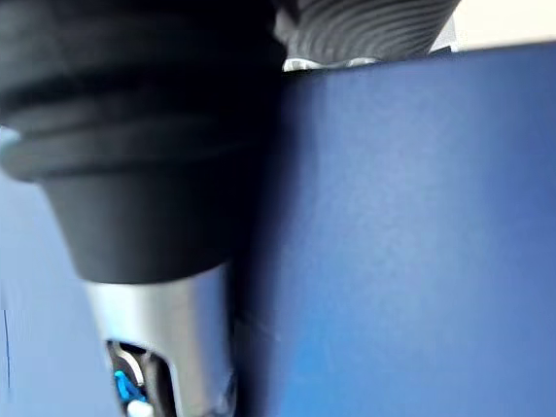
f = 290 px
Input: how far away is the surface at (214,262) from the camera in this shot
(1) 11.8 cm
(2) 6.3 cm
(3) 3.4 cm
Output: (2)
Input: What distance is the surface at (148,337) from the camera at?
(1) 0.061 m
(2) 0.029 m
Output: (1)
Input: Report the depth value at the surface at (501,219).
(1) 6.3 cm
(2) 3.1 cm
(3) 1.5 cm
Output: (1)
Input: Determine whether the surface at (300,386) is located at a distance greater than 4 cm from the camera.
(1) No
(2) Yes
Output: (2)
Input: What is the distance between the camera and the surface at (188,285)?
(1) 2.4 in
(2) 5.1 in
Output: (1)
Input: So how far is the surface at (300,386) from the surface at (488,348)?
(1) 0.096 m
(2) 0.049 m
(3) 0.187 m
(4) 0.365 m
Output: (2)
